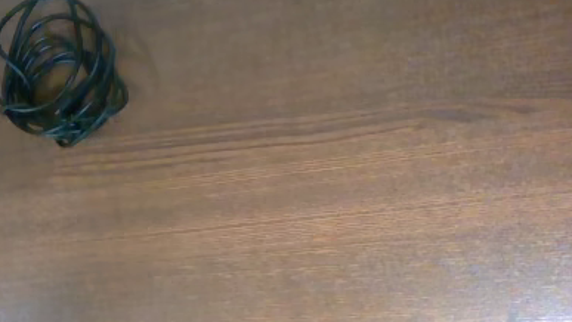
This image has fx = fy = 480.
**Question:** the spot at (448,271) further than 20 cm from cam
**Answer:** Yes.

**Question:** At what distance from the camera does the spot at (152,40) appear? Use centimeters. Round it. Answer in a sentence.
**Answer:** The estimated depth of the spot at (152,40) from the camera is 51 cm.

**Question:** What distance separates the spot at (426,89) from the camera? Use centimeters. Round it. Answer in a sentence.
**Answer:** The range from the camera to the spot at (426,89) is 46 cm.

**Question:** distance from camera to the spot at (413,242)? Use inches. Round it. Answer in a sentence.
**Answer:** Looking through the camera, the spot at (413,242) is about 17 in away.

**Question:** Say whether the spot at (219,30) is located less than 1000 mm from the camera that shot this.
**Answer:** Yes.

